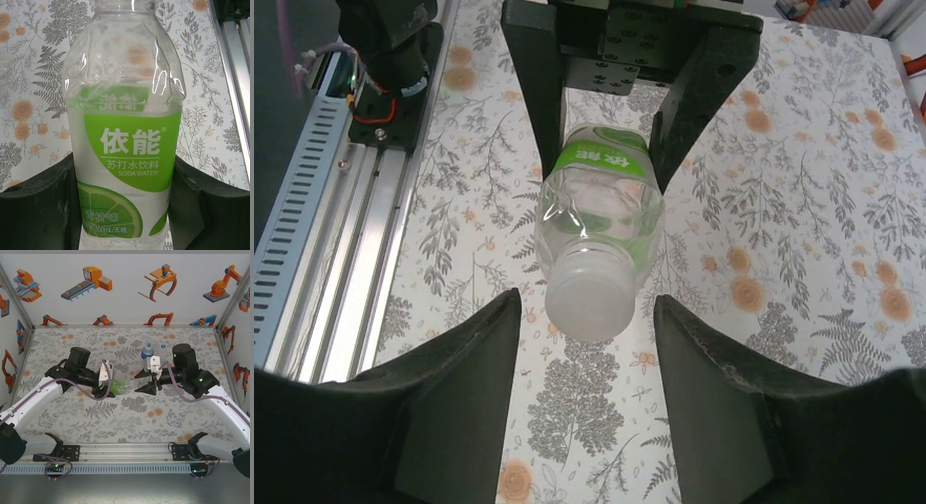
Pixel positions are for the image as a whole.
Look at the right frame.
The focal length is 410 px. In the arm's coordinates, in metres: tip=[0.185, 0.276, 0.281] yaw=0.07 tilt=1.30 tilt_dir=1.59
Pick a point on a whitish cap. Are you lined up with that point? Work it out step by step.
Whitish cap: pixel (588, 299)
Spot straight below the gripper: (586, 303)
Offset right in the picture ≈ -0.001 m
Offset up in the picture ≈ -0.001 m
Picture right, in the arm's axes = (cos(yaw), sin(yaw)) = (cos(0.07), sin(0.07)) = (0.998, 0.070)
Picture up, in the arm's axes = (-sin(yaw), cos(yaw)) = (-0.070, 0.998)
Move = offset right × picture right + offset up × picture up = -0.001 × (0.998, 0.070) + (-0.001) × (-0.070, 0.998) = (-0.001, -0.001) m
Target = tip + move = (0.185, 0.276) + (-0.001, -0.001) = (0.184, 0.275) m
Distance to move = √((-0.001)² + (-0.001)²) = 0.001 m
Lined up (within 0.02 m)? 0.001 < 0.02, so yes
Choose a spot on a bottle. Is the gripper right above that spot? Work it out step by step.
Bottle: pixel (600, 198)
Spot straight below the gripper: (586, 303)
Offset right in the picture ≈ 0.006 m
Offset up in the picture ≈ 0.049 m
Picture right, in the arm's axes = (cos(yaw), sin(yaw)) = (cos(0.07), sin(0.07)) = (0.998, 0.070)
Picture up, in the arm's axes = (-sin(yaw), cos(yaw)) = (-0.070, 0.998)
Move = offset right × picture right + offset up × picture up = 0.006 × (0.998, 0.070) + 0.049 × (-0.070, 0.998) = (0.003, 0.049) m
Target = tip + move = (0.185, 0.276) + (0.003, 0.049) = (0.188, 0.325) m
Distance to move = √(0.003² + 0.049²) = 0.049 m
Lined up (within 0.02 m)? 0.049 ≥ 0.02, so no
